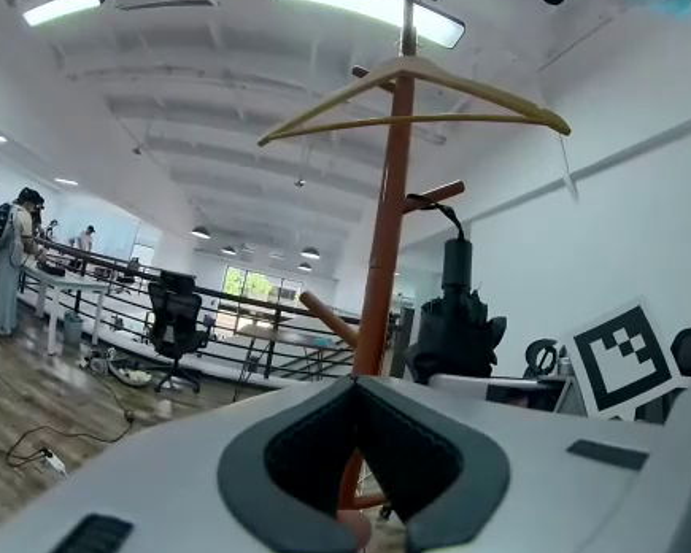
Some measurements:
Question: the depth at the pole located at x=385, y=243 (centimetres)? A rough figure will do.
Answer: 28 centimetres.

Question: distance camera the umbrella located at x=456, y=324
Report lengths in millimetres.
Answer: About 218 millimetres from the camera.

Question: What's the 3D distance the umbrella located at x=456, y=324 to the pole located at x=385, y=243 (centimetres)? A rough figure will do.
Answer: approx 12 centimetres

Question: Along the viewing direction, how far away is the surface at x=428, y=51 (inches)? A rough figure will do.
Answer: The camera is 63 inches from the surface at x=428, y=51.

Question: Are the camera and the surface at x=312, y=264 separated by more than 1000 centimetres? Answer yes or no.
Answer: No

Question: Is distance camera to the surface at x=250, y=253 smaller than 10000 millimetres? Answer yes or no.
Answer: Yes

